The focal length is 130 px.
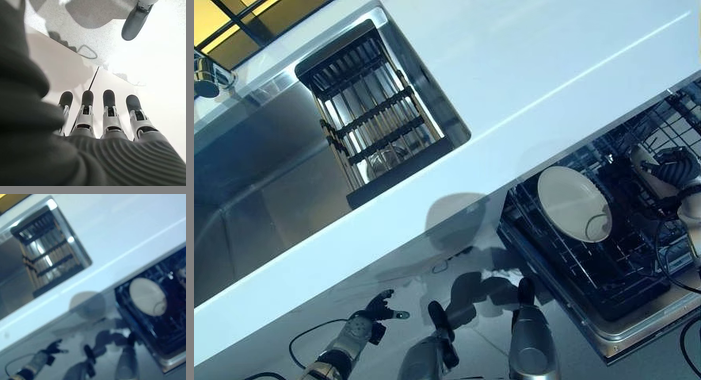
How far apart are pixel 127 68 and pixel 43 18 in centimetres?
40.2

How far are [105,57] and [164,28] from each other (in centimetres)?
24.1

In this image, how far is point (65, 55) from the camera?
1.364 ft

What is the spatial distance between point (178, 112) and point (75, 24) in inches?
20.49

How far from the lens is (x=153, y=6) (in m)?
0.496

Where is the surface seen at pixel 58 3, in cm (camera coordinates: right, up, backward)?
(-13.3, 34.4, -51.1)

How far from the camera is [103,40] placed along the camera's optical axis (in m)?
0.549

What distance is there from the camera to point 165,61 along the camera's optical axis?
1.829 feet

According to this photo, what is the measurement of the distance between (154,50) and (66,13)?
0.379 metres

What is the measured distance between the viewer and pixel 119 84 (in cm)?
42.1

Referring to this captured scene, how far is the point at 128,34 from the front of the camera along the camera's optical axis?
506mm

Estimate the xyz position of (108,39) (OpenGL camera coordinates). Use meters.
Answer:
(0.062, 0.219, -0.546)

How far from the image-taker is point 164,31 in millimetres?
520

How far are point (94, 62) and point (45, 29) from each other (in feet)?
0.814

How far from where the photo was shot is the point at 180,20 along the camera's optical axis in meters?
0.501

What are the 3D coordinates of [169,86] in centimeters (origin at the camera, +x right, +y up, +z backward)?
(33.5, 2.6, -59.2)

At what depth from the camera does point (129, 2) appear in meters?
0.489

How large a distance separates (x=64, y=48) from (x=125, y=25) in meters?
0.239
